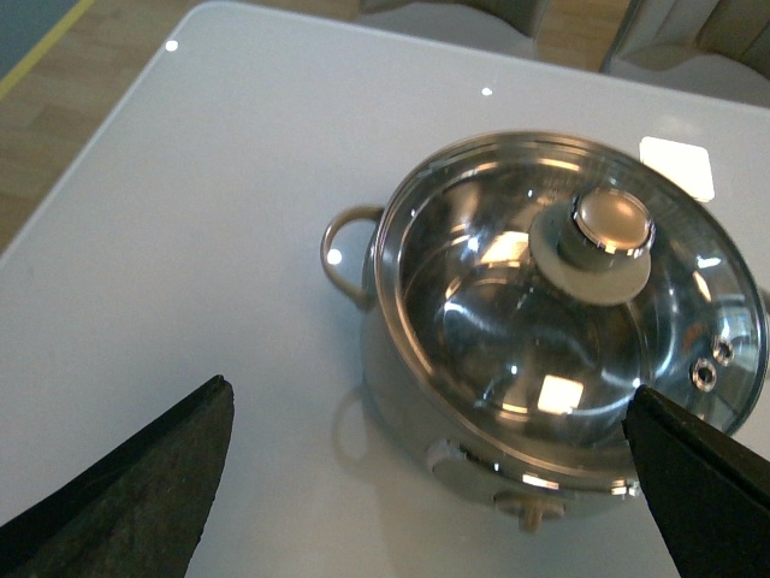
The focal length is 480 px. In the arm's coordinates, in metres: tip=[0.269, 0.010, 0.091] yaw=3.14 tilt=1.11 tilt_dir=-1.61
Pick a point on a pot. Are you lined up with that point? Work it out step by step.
Pot: pixel (544, 277)
Where the gripper would land if lowered vertically: (355, 547)
Offset right in the image ≈ 0.094 m
Offset up in the image ≈ 0.122 m
Image right, in the arm's axes = (cos(yaw), sin(yaw)) = (cos(3.14), sin(3.14)) = (-1.000, 0.002)
Image up, in the arm's axes = (-sin(yaw), cos(yaw)) = (-0.002, -1.000)
Move = offset right * image right + offset up * image up = 0.094 * (-1.000, 0.002) + 0.122 * (-0.002, -1.000) = (-0.094, -0.122) m
Target = tip + move = (0.269, 0.010) + (-0.094, -0.122) = (0.175, -0.112) m
Distance to move = sqrt((-0.094)^2 + (-0.122)^2) = 0.154 m
Lined up (within 0.02 m)? 0.154 >= 0.02, so no
